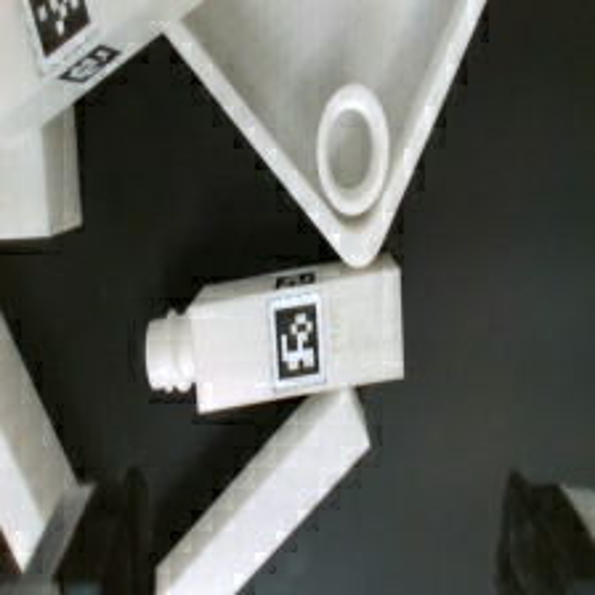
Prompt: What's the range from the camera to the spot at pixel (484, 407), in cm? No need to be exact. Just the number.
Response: 24

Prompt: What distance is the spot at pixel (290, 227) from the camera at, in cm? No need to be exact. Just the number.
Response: 23

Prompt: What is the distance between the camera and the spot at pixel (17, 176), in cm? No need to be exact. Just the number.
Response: 20

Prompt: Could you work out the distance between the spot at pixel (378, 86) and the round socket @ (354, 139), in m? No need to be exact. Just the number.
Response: 0.02

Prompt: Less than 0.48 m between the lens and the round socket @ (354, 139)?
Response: yep

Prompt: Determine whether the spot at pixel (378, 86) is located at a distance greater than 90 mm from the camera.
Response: yep

